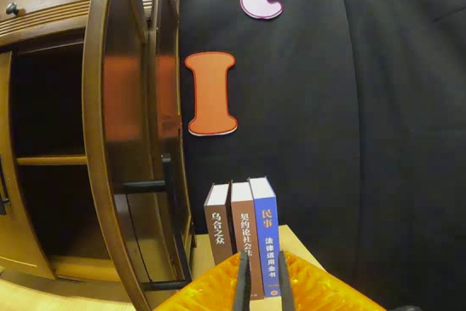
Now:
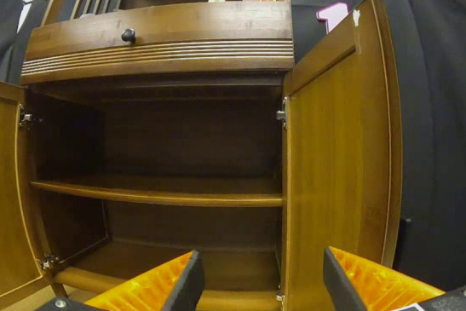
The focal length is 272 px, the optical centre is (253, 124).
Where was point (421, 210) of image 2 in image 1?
[350, 174]
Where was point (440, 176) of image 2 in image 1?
[369, 139]
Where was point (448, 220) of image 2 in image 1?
[381, 185]
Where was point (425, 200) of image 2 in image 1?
[354, 164]
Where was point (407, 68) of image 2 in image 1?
[327, 27]
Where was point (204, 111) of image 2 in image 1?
hidden
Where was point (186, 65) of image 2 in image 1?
[54, 28]
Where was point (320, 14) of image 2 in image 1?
out of view
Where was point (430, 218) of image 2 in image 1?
[362, 183]
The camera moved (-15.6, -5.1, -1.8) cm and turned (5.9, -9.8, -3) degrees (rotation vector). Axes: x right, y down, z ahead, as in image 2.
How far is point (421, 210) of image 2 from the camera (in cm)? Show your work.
Same point in image 1: (350, 174)
Lens distortion: too large to triangulate
Depth ≈ 88.1 cm
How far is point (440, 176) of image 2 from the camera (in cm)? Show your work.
Same point in image 1: (369, 139)
Lens distortion: too large to triangulate
Depth ≈ 87.5 cm
